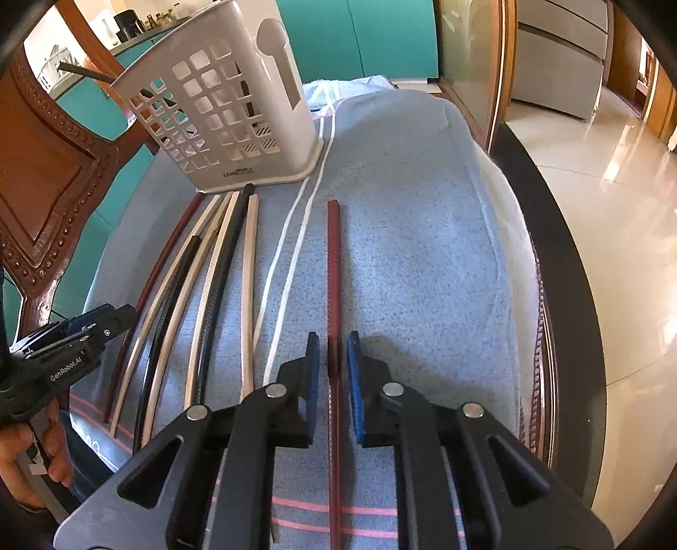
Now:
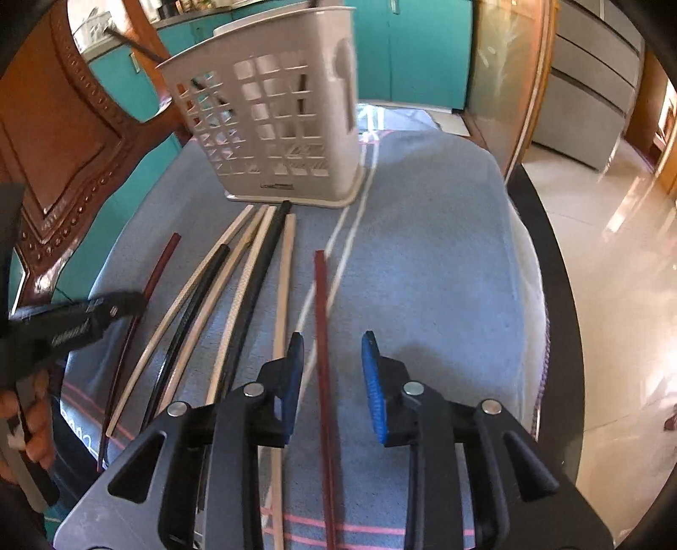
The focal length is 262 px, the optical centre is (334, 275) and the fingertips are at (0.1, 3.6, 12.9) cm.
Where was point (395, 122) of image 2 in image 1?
[351, 91]
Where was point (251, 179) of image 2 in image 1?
[214, 170]
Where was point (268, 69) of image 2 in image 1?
[202, 63]
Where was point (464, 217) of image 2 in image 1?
[425, 164]
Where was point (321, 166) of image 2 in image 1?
[271, 142]
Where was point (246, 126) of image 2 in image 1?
[197, 121]
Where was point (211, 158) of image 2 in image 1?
[176, 158]
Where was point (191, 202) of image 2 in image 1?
[167, 204]
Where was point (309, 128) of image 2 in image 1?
[251, 109]
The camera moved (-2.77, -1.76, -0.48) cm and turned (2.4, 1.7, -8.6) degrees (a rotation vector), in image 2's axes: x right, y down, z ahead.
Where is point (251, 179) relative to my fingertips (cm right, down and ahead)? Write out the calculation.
In image 1: (214, 170)
Lens distortion: too large to triangulate
Estimated depth: about 21.1 cm
Right of the camera: about -7.3 cm
Down from the camera: about -8.4 cm
From the fingertips = (right, down, depth) - fingertips = (-7.3, -8.4, 21.1) - (0.1, 3.6, 12.9) = (-7.4, -12.0, 8.2) cm
Between the fingers? no
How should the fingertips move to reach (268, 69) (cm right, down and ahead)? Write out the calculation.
In image 1: (202, 63)
Lens distortion: too large to triangulate
Estimated depth: about 11.8 cm
Right of the camera: about -4.0 cm
Down from the camera: about -12.5 cm
From the fingertips = (right, down, depth) - fingertips = (-4.0, -12.5, 11.8) - (0.1, 3.6, 12.9) = (-4.1, -16.1, -1.1) cm
Between the fingers? no
